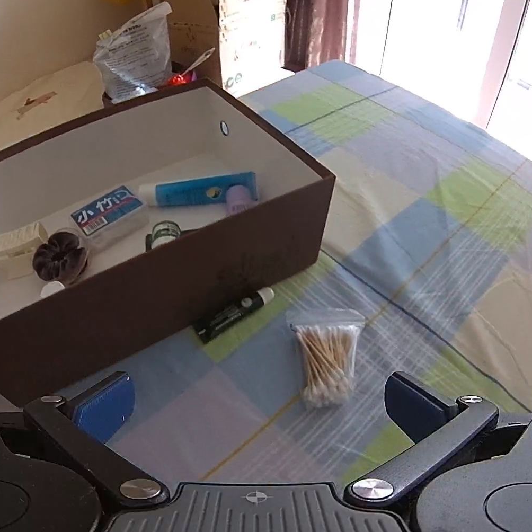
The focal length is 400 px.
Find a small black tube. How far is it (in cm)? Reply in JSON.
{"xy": [233, 313], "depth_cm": 37.0}
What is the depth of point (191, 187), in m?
0.450
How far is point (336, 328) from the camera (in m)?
0.356
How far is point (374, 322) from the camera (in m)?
0.377
